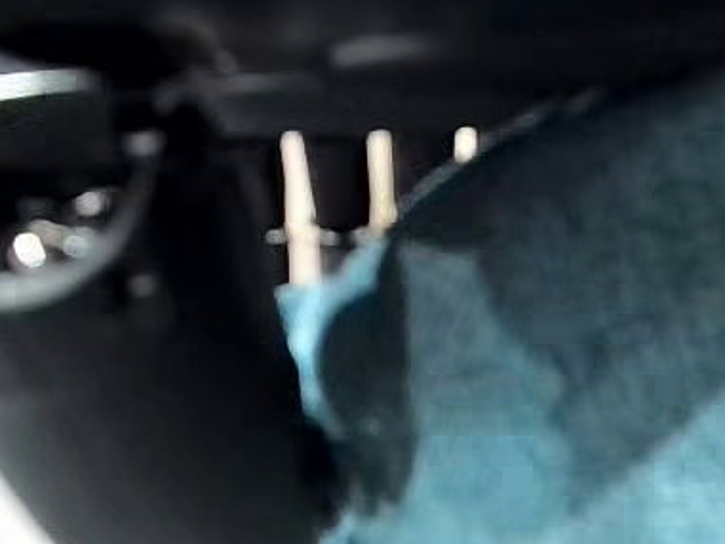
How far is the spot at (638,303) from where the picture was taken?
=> 7 cm.
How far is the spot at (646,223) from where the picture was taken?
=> 7 cm.
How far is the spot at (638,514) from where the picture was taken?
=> 7 cm.
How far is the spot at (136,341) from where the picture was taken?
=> 6 cm.
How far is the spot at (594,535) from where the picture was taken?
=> 7 cm.
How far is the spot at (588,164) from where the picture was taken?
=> 7 cm.
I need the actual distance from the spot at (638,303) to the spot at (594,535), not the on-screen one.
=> 3 cm.
